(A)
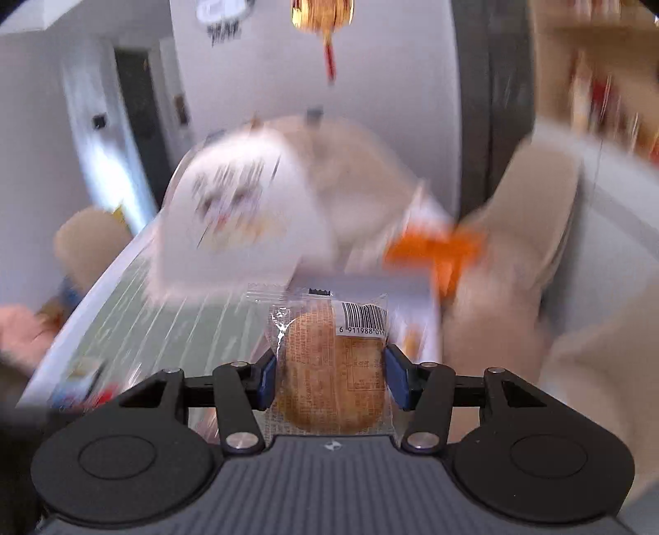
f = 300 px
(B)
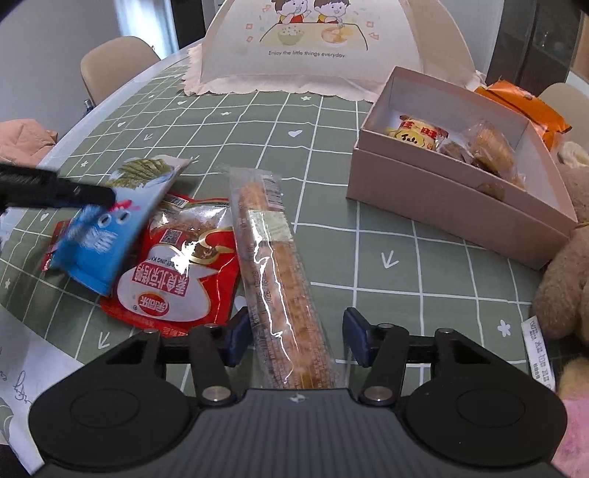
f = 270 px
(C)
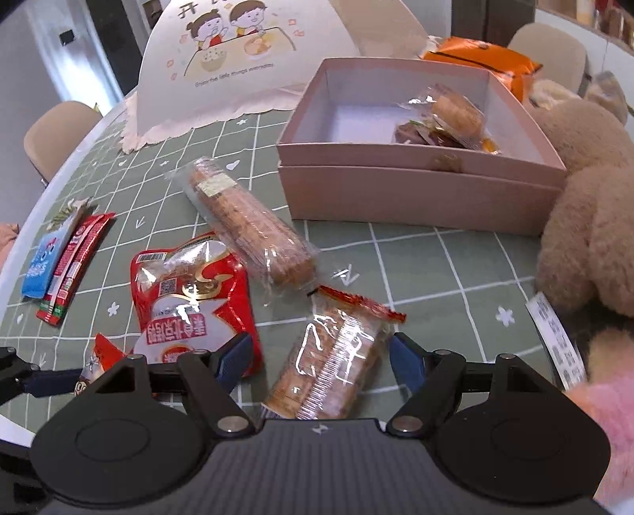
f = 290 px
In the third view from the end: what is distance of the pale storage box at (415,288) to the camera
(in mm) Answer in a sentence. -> The camera is 431 mm from the pale storage box at (415,288).
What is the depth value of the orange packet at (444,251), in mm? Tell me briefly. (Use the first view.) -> Looks like 416 mm.
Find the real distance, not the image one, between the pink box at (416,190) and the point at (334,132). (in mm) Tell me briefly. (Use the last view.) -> Estimated: 152 mm.
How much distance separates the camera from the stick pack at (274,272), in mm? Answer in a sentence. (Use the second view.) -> The camera is 136 mm from the stick pack at (274,272).
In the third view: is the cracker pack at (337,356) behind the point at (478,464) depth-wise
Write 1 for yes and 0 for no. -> 1
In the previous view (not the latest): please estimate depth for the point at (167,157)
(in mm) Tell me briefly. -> Looks like 223 mm.
